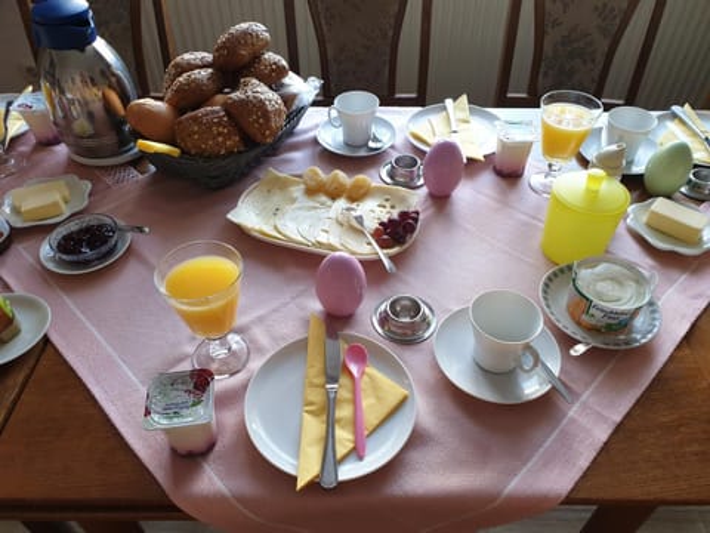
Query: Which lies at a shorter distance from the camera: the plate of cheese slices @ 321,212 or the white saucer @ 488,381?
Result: It looks like the white saucer is nearer.
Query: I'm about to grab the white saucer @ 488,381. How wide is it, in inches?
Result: It's about 5.6 in across.
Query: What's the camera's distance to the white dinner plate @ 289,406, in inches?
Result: 37.0 in or so.
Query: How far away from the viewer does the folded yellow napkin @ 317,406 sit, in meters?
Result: Close to 0.936 m.
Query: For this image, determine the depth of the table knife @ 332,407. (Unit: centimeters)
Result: Roughly 92.9 cm.
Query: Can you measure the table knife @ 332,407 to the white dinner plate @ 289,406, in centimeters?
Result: They're about 4.9 cm apart.
